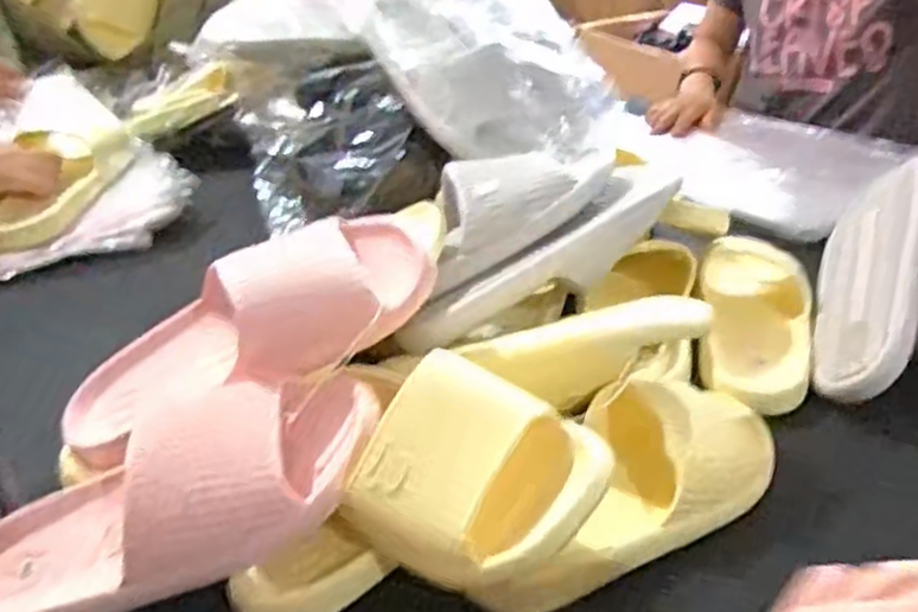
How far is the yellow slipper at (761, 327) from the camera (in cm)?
71.1
